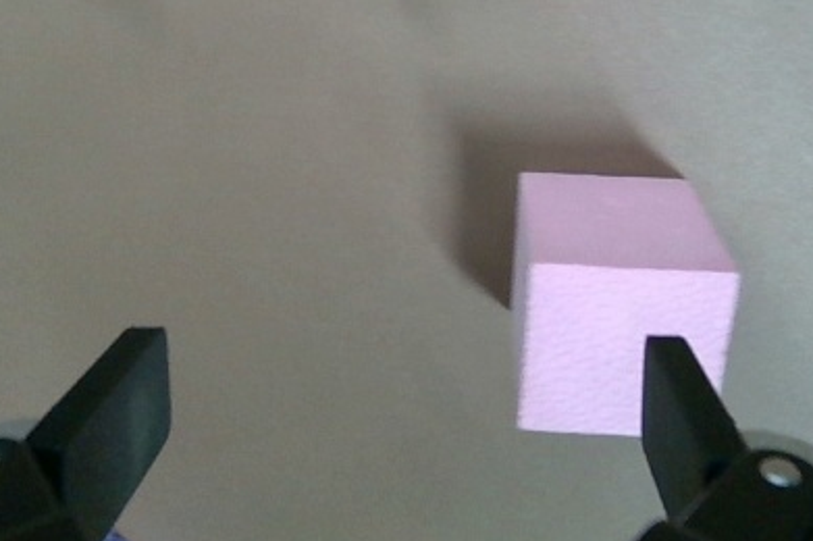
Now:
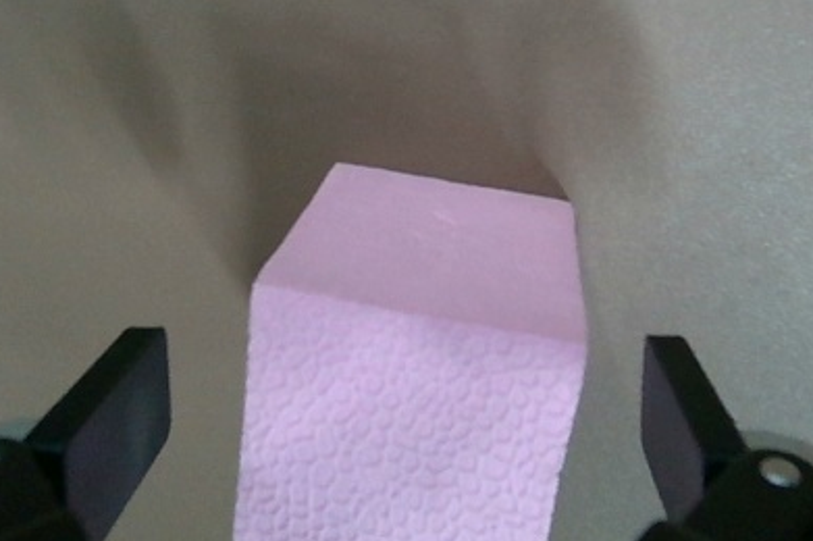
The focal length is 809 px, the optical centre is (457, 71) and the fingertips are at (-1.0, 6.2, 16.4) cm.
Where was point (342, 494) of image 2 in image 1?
[590, 384]
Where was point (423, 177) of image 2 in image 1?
[583, 175]
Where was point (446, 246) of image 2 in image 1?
[624, 222]
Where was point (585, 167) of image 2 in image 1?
[693, 155]
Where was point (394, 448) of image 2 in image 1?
[622, 351]
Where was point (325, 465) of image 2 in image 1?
[580, 366]
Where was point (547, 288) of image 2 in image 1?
[701, 241]
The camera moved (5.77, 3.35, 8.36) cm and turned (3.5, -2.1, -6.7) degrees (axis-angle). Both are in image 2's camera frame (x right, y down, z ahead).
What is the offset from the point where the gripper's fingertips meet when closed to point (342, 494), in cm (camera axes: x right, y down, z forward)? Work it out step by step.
Match in image 1: (590, 384)
Lens distortion: small
Corrected for the turn = (590, 384) rotated by (-3.5, 2.1, 6.7) degrees = (583, 460)
Disparity in x = 583 - 342 = 241 px
Pixels from centre = 583 - 457 = 126 px
Depth = (focal length × move right - pixels from centre × move ahead) / disparity = (809 × 5.77 - 126 × 8.36) / 241 = (4667.93 - 1053.36) / 241 = 3614.57 / 241 = 15.0 cm
Right of the camera = (x - centre x) × depth / focal length = (342 - 457) × 15.0 / 809 = -2.1 cm
Down from the camera = (y - centre y) × depth / focal length = (494 - 71) × 15.0 / 809 = 7.8 cm
Offset = (right, down, depth) - fingertips = (-2.1, 7.8, 15.0) - (-1.0, 6.2, 16.4) = (-1.1, 1.6, -1.4) cm
Between the fingers? maybe
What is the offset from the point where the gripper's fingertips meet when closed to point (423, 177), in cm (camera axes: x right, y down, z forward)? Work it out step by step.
Match in image 1: (583, 175)
Lens distortion: small
Corrected for the turn = (583, 175) rotated by (-3.5, 2.1, 6.7) degrees = (599, 242)
Disparity in x = 599 - 423 = 176 px
Pixels from centre = 599 - 457 = 142 px
Depth = (focal length × move right - pixels from centre × move ahead) / disparity = (809 × 5.77 - 142 × 8.36) / 176 = (4667.93 - 1187.12) / 176 = 3480.81 / 176 = 19.8 cm
Right of the camera = (x - centre x) × depth / focal length = (423 - 457) × 19.8 / 809 = -0.8 cm
Down from the camera = (y - centre y) × depth / focal length = (177 - 71) × 19.8 / 809 = 2.6 cm
Offset = (right, down, depth) - fingertips = (-0.8, 2.6, 19.8) - (-1.0, 6.2, 16.4) = (0.2, -3.6, 3.4) cm
Between the fingers? no
